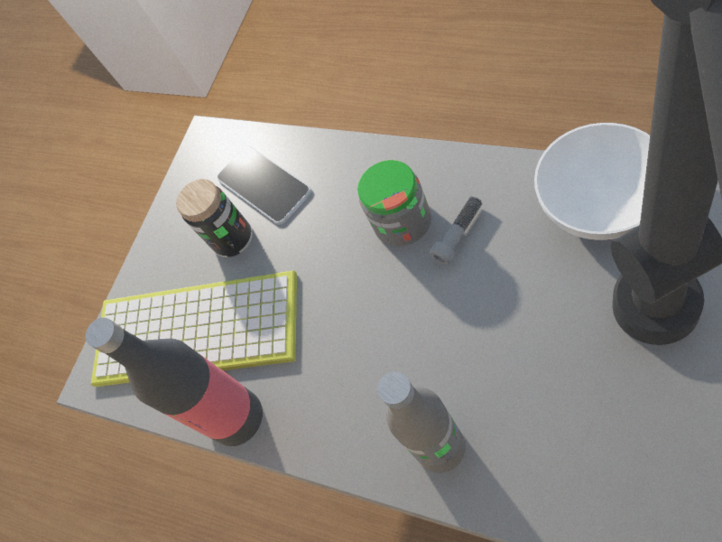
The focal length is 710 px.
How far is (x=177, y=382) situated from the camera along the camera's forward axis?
744mm

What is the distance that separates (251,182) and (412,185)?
0.303 m

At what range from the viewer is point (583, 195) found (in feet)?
3.042

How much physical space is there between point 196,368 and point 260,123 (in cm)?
51.3

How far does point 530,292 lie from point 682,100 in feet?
1.417

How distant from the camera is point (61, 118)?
7.464 feet

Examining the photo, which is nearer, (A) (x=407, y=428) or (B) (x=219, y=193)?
(A) (x=407, y=428)

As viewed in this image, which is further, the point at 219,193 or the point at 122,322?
the point at 122,322

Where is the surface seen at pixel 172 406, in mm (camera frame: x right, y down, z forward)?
(-200, 143, 760)

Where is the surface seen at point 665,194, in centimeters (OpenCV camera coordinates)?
(25.1, -6.3, 58.8)

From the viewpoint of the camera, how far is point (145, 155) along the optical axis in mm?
2097

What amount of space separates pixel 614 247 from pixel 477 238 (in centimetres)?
23.9

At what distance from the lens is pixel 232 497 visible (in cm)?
155.7

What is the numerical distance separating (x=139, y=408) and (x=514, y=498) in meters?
0.511

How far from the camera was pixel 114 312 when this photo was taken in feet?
3.407

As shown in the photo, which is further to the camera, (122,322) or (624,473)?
(122,322)

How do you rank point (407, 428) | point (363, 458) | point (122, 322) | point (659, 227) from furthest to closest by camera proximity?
point (122, 322), point (363, 458), point (407, 428), point (659, 227)

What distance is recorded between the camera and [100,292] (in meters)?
1.915

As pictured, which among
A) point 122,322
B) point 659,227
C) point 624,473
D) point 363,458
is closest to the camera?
point 659,227

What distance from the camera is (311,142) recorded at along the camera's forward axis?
1100 millimetres

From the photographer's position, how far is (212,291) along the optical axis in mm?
1010

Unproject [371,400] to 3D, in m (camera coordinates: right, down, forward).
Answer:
(0.013, 0.161, 0.887)

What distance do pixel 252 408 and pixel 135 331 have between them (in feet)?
0.779
